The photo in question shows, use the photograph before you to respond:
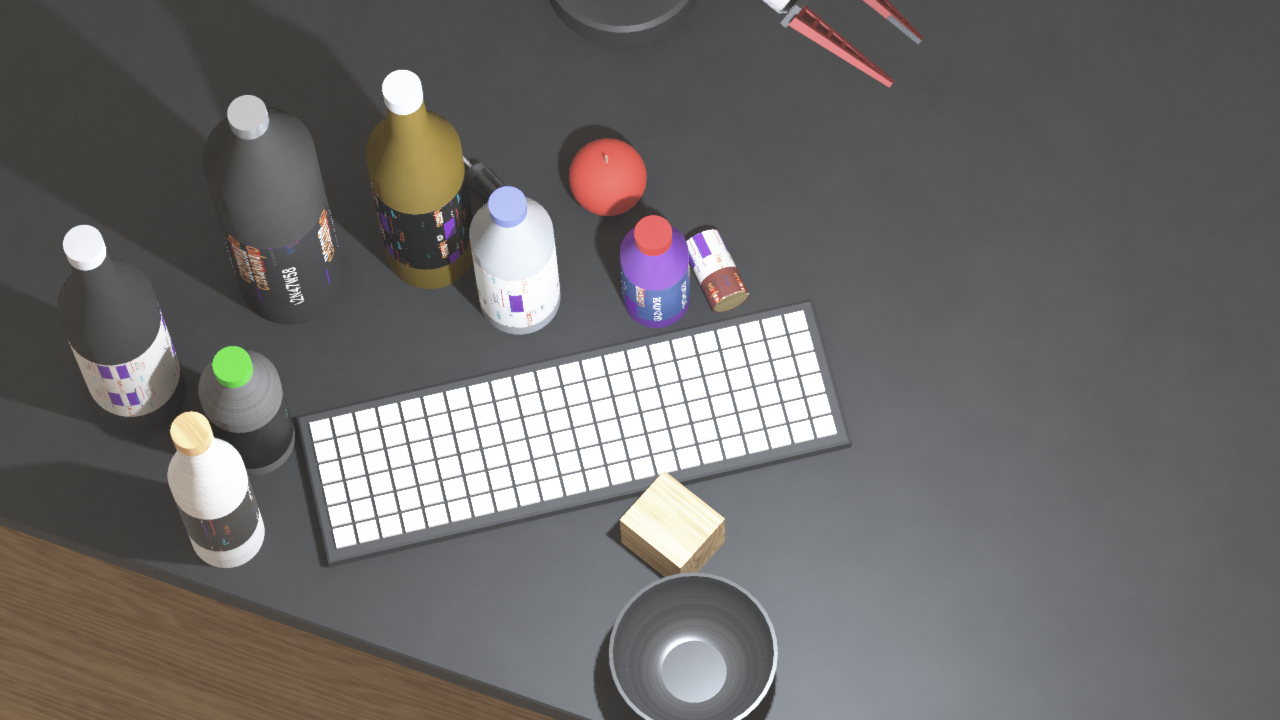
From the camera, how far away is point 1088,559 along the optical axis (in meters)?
3.147

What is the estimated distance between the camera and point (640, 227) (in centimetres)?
312.4

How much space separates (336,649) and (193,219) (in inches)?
25.49

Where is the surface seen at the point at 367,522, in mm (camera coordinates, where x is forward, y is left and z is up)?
(3156, 220, -131)

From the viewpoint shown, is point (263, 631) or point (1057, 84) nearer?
point (1057, 84)

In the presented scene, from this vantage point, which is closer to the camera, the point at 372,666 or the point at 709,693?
the point at 709,693

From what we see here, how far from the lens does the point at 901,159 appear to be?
3285 mm

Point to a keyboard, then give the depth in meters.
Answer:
(571,432), 3.181 meters

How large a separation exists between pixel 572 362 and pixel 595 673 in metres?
0.264

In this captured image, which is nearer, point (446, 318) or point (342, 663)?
point (446, 318)

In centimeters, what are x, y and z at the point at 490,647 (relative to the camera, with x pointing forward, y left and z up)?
(313.1, 12.0, -23.0)

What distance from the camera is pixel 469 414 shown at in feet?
10.464

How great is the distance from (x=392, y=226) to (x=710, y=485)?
33.3 centimetres

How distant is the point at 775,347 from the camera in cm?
320.5

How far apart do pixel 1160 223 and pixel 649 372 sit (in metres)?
0.447

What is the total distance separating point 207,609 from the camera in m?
3.803

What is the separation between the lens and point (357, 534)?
3.156 metres

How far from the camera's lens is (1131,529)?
3156 mm
